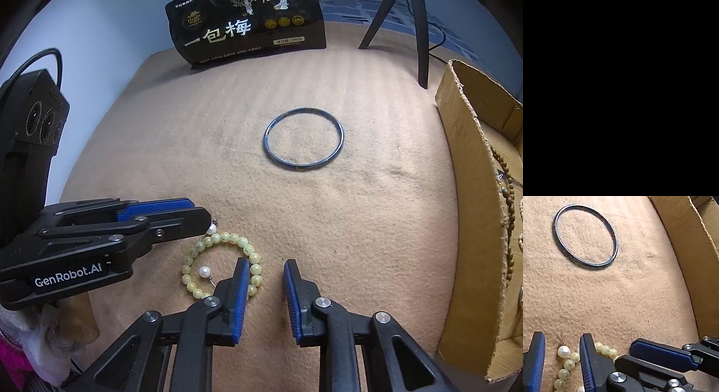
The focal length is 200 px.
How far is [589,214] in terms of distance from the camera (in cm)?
19.9

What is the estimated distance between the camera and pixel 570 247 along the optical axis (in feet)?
0.554

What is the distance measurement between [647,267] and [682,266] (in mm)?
73

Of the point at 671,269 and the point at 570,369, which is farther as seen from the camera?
the point at 671,269

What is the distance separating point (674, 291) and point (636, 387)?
0.186 meters

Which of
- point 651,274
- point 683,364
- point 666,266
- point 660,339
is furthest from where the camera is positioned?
point 666,266

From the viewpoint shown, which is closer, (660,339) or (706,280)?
(660,339)

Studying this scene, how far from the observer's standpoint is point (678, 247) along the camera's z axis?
27.2 cm

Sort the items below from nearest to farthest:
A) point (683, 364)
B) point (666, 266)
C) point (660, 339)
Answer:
1. point (683, 364)
2. point (660, 339)
3. point (666, 266)

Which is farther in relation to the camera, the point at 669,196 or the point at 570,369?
the point at 669,196

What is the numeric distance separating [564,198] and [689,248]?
0.555 ft

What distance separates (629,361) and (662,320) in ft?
0.281

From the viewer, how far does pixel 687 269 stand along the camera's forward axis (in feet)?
0.872

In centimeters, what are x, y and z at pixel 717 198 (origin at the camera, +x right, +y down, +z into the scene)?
(143.6, -123.9, 236.5)

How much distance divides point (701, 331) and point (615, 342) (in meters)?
0.146

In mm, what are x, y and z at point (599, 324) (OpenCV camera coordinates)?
(-17, 25, 164)

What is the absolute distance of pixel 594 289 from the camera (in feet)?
0.559

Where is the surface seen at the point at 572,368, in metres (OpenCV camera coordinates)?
(-0.032, 0.053, 0.133)

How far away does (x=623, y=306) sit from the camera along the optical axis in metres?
0.185

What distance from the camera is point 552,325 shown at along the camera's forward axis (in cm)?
13.7

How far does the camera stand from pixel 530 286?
0.135 metres

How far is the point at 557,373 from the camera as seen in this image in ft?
0.421

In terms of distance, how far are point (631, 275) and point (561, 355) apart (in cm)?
11.0
